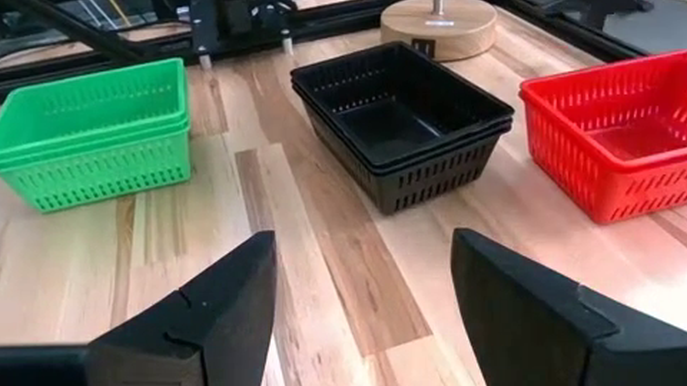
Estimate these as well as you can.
**Does the ray from the fingers go within 3 cm of the black basket near 402,126?**
no

**How far ahead, along the approach direction, is the black basket near 402,126 from the gripper fingers? No need to be exact.**
31 cm

